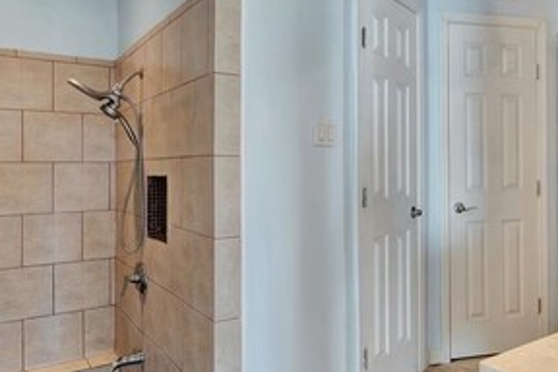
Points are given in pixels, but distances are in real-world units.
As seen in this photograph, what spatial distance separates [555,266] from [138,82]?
262 centimetres

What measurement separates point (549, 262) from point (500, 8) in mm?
1582

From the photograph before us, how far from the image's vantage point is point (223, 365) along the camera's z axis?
179cm

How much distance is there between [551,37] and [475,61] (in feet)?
1.84

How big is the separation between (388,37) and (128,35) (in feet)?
4.77

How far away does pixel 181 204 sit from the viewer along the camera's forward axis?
2088mm

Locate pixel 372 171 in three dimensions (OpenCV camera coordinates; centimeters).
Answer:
(45, -7, 218)

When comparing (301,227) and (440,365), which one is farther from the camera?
(440,365)

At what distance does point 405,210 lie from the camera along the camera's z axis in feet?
8.10

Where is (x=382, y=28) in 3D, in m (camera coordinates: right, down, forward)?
(0.51, -0.76, 2.25)

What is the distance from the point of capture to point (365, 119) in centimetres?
212

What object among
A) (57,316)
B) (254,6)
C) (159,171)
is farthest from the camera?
(57,316)

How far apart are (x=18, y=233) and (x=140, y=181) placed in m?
0.78

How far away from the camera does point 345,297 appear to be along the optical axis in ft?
6.74

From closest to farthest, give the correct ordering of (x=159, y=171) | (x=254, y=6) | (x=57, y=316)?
(x=254, y=6), (x=159, y=171), (x=57, y=316)

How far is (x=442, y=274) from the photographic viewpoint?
2.67 metres

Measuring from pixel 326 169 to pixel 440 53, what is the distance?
3.90ft

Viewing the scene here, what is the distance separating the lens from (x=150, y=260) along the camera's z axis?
2.49 meters

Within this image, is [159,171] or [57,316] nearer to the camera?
[159,171]

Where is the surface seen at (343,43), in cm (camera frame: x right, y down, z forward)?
(29, -60, 201)

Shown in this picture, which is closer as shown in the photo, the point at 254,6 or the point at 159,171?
the point at 254,6

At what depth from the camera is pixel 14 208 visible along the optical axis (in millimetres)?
2913

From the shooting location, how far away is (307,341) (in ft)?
6.41
